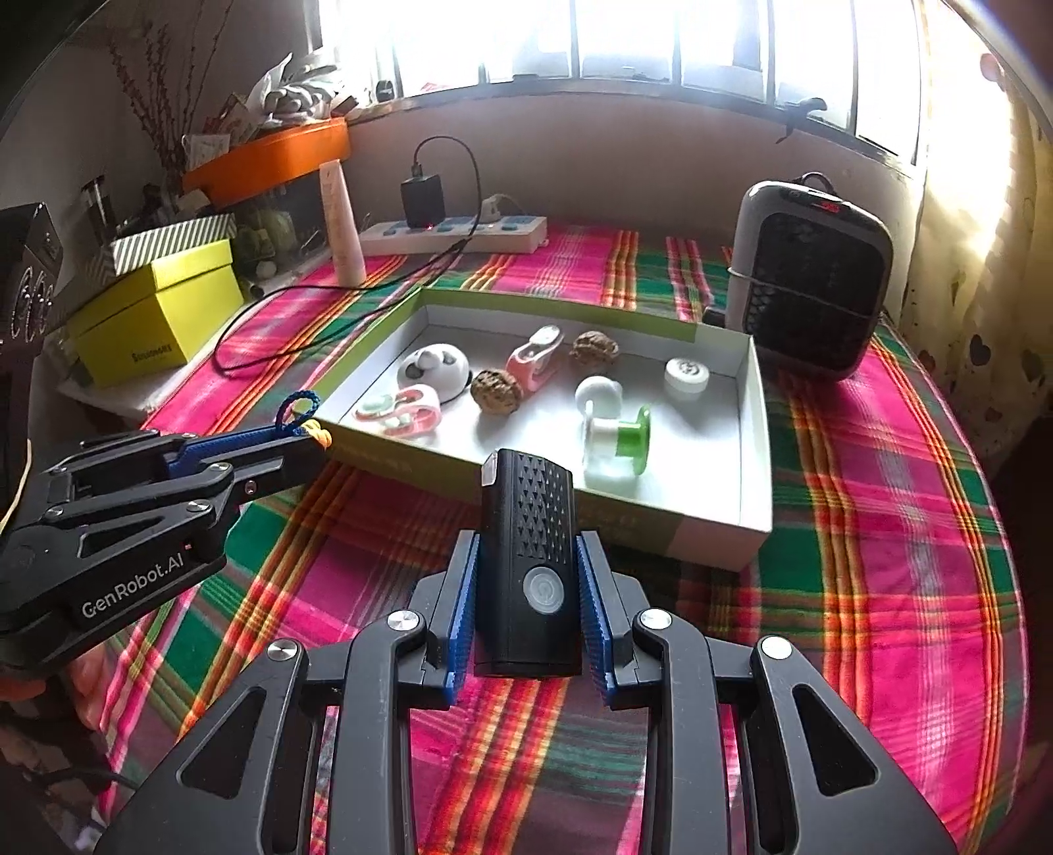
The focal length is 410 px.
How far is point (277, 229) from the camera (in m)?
0.444
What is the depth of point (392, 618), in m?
0.078
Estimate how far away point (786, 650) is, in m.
0.061
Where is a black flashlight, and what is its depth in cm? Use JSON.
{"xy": [528, 566], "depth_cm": 10.1}
